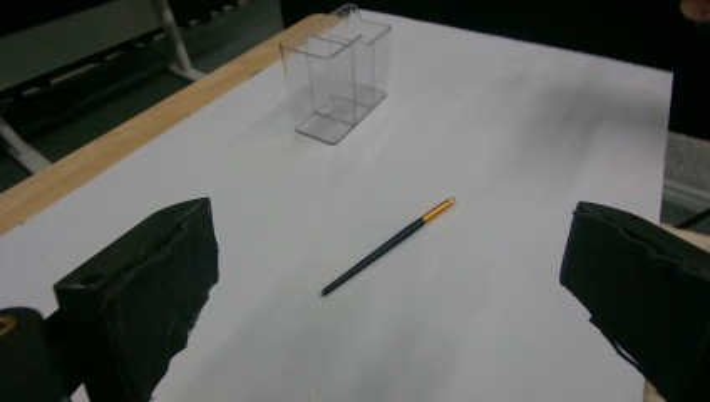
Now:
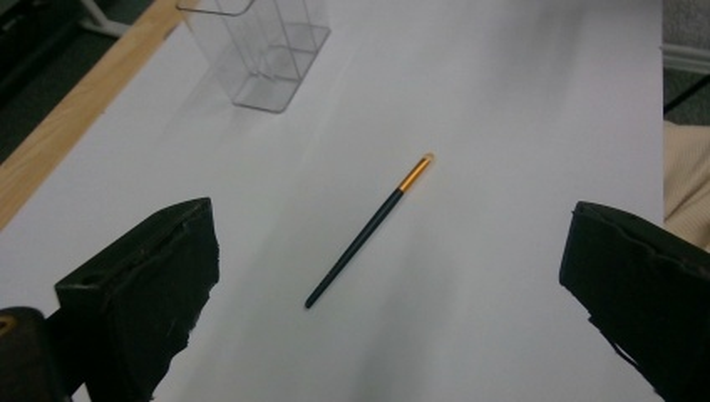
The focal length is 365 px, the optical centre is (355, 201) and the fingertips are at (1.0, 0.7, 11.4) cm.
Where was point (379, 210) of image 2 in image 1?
[401, 231]
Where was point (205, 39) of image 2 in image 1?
[291, 75]
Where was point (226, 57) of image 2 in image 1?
[300, 96]
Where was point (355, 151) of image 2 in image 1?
[390, 185]
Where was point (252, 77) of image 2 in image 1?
[315, 115]
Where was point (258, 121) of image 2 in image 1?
[313, 148]
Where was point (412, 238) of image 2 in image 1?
[427, 258]
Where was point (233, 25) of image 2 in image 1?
[314, 73]
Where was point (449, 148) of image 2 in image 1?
[471, 196]
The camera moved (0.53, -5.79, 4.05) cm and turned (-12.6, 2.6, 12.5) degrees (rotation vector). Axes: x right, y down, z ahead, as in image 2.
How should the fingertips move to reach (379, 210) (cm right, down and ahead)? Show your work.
Match in image 1: (401, 231)
Lens distortion: small
With the camera's turn undone = (401, 231) rotated by (12.6, -2.6, -12.5) degrees = (381, 142)
Parallax in y = 142 - 210 = -68 px
Pixels from centre = 142 - 201 = -59 px
Depth = (focal length · move down - pixels from centre · move ahead) / parallax = (365 · (-5.79) - (-59) · 4.05) / (-68) = (-2113.35 - (-238.95)) / (-68) = -1874.4 / (-68) = 27.6 cm
Right of the camera = (x - centre x) · depth / focal length = (379 - 355) · 27.6 / 365 = 1.8 cm
Down from the camera = (y - centre y) · depth / focal length = (210 - 201) · 27.6 / 365 = 0.7 cm
Offset = (right, down, depth) - fingertips = (1.8, 0.7, 27.6) - (1.0, 0.7, 11.4) = (0.8, 0.0, 16.2) cm
Between the fingers? no
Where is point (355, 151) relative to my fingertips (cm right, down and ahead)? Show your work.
Match in image 1: (390, 185)
Lens distortion: small
With the camera's turn undone = (390, 185) rotated by (12.6, -2.6, -12.5) degrees = (361, 98)
Parallax in y = 98 - 151 = -53 px
Pixels from centre = 98 - 201 = -103 px
Depth = (focal length · move down - pixels from centre · move ahead) / parallax = (365 · (-5.79) - (-103) · 4.05) / (-53) = (-2113.35 - (-417.15)) / (-53) = -1696.2 / (-53) = 32.0 cm
Right of the camera = (x - centre x) · depth / focal length = (355 - 355) · 32.0 / 365 = 0.0 cm
Down from the camera = (y - centre y) · depth / focal length = (151 - 201) · 32.0 / 365 = -4.4 cm
Offset = (right, down, depth) - fingertips = (0.0, -4.4, 32.0) - (1.0, 0.7, 11.4) = (-1.0, -5.1, 20.6) cm
Between the fingers? no
